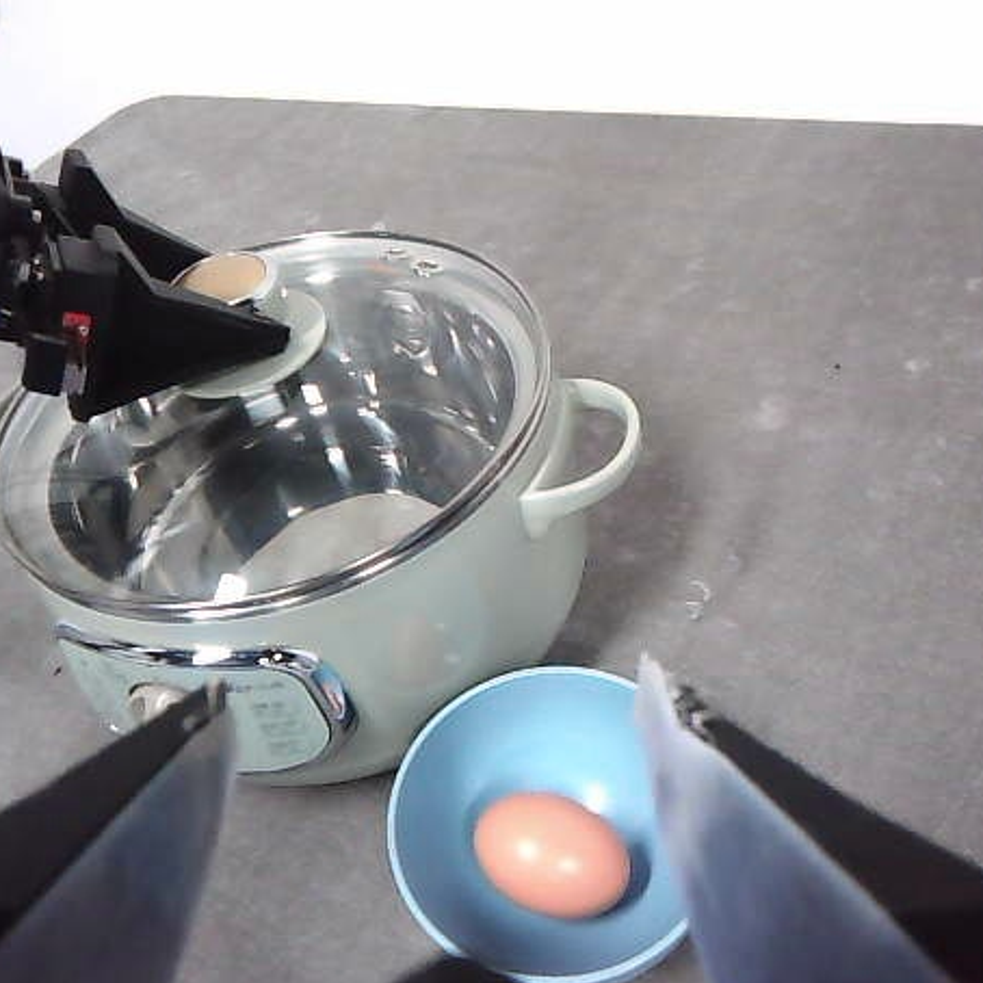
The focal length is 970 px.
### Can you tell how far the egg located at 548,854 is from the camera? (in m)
0.356 m

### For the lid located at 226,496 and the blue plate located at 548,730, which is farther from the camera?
The lid

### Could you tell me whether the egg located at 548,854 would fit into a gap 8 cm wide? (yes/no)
Yes

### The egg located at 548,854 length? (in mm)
58 mm

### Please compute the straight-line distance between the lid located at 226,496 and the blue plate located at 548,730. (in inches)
8.6 in

